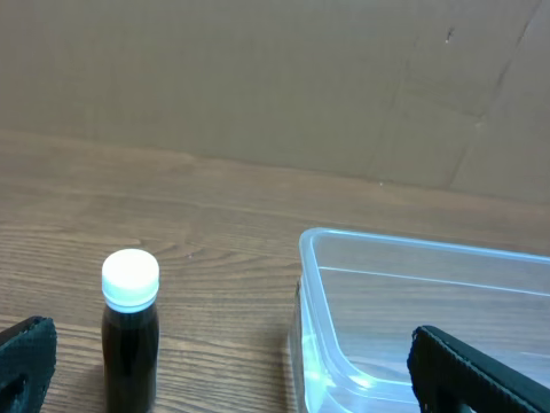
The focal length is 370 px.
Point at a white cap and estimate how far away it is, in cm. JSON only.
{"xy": [130, 264], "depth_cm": 19.6}
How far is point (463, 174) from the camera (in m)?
0.617
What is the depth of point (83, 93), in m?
0.569
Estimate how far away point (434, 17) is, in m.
0.503
